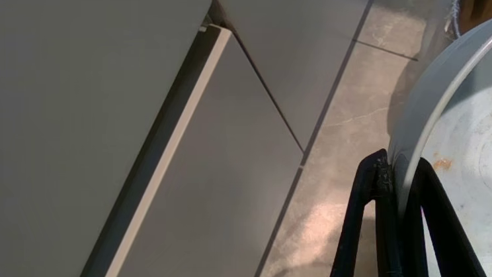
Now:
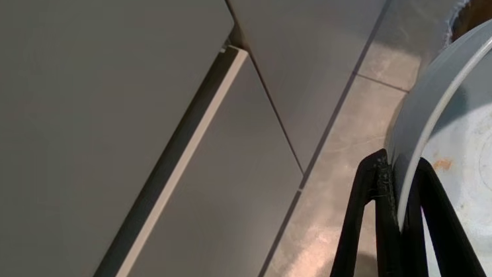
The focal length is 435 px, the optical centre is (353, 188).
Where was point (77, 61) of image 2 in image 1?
[19, 61]
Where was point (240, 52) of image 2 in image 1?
[222, 31]
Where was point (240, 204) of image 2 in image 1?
[235, 192]
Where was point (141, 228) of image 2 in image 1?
[124, 232]
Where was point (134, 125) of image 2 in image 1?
[103, 125]
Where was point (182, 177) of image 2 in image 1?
[166, 174]
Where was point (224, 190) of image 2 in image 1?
[216, 180]
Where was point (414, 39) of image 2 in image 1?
[417, 0]
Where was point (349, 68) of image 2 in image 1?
[348, 36]
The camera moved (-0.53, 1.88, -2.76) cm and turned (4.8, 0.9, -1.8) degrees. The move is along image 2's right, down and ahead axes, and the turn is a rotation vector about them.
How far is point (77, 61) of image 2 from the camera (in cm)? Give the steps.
Match in image 1: (19, 61)
Lens distortion: small
Corrected for the turn = (19, 61) rotated by (-4.8, -0.9, 1.8) degrees = (19, 88)
Shift in x = 19 − 77 = -58 px
Pixels from centre = 19 − 353 = -334 px
Depth = (focal length × move right − pixels from centre × move ahead) ÷ shift = (435 × (-0.53) − (-334) × (-2.76)) ÷ (-58) = (-230.55 − 921.84) ÷ (-58) = -1152.39 ÷ (-58) = 19.9 cm
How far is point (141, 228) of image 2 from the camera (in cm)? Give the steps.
Match in image 1: (124, 232)
Lens distortion: small
Corrected for the turn = (124, 232) rotated by (-4.8, -0.9, 1.8) degrees = (111, 262)
Shift in y = 262 − 228 = 34 px
Pixels from centre = 262 − 188 = 74 px
Depth = (focal length × move down − pixels from centre × move ahead) ÷ shift = (435 × 1.88 − 74 × (-2.76)) ÷ 34 = (817.8 − (-204.24)) ÷ 34 = 1022.04 ÷ 34 = 30.1 cm
